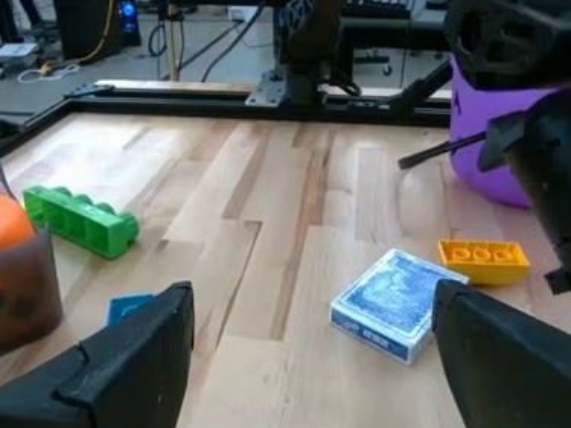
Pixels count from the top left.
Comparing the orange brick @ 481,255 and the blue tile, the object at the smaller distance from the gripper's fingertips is the blue tile.
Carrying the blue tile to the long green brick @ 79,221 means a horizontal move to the left in the frame.
